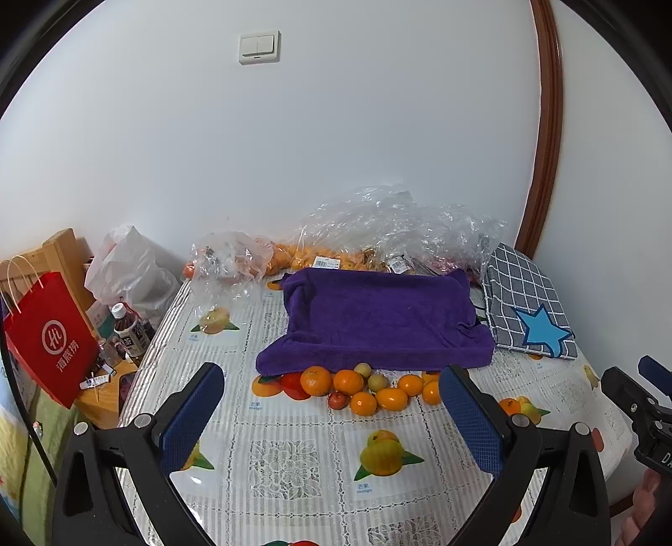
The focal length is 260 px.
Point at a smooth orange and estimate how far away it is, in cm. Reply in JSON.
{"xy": [348, 381], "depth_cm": 31.5}
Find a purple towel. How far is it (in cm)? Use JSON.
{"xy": [388, 321], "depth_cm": 45.1}
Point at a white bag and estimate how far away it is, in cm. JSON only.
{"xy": [124, 271], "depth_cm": 44.4}
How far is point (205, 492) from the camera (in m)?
0.195
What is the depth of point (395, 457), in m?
0.253
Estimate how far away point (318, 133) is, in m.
0.499
